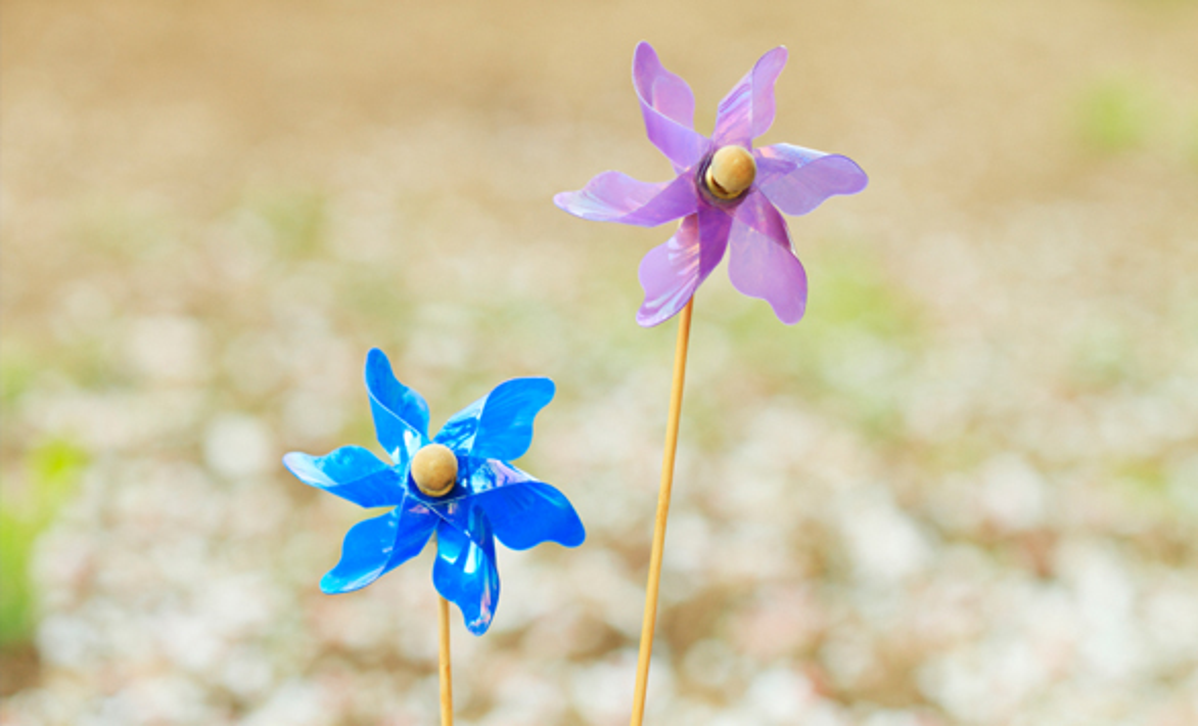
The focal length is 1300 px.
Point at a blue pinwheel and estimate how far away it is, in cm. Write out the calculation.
Pixel: (442, 489)
Opposite edges: (285, 465), (569, 502)
Size in the image = √((569 − 285)² + (502 − 465)²) = 286 px
True size ≈ 8.4 cm
Depth = focal length × true size ÷ size in the image = 1300 × 8.4 ÷ 286 = 38.2 cm
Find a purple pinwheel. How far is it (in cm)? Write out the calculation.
Pixel: (718, 191)
Opposite edges: (644, 43), (784, 322)
Size in the image = √((784 − 644)² + (322 − 43)²) = 312 px
True size ≈ 9.0 cm
Depth = focal length × true size ÷ size in the image = 1300 × 9.0 ÷ 312 = 37.5 cm
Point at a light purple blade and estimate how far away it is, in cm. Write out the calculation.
Pixel: (632, 199)
Opposite edges: (555, 201), (698, 199)
Size in the image = √((698 − 555)² + (201 − 199)²) = 143 px
True size ≈ 4.1 cm
Depth = focal length × true size ÷ size in the image = 1300 × 4.1 ÷ 143 = 37.3 cm
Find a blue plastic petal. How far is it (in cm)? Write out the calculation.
Pixel: (497, 420)
Opposite edges: (452, 448), (553, 387)
Size in the image = √((553 − 452)² + (448 − 387)²) = 118 px
True size ≈ 3.5 cm
Depth = focal length × true size ÷ size in the image = 1300 × 3.5 ÷ 118 = 38.6 cm
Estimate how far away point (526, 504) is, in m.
0.379
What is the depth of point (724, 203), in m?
0.375
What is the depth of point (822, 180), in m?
0.376
